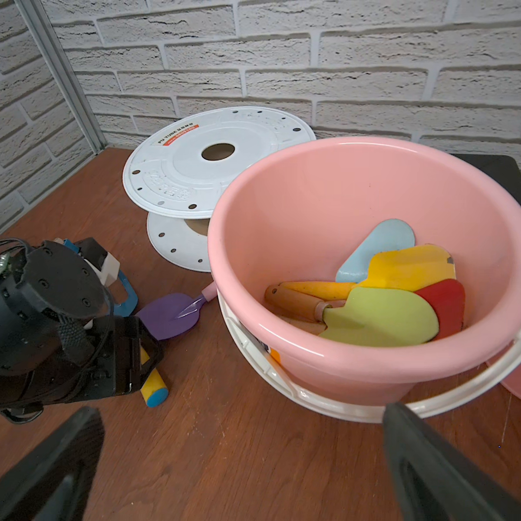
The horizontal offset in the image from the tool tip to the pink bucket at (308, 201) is 67 millimetres right.
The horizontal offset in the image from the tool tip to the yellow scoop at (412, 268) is 142 millimetres right.
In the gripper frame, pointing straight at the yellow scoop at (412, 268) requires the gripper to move down.
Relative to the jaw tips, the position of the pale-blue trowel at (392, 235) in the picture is higher.
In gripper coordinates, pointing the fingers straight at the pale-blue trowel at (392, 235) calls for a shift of 150 millimetres right and 28 millimetres down.
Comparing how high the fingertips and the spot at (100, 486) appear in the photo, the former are higher.
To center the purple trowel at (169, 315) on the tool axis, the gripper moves 101 millimetres left and 152 millimetres down.
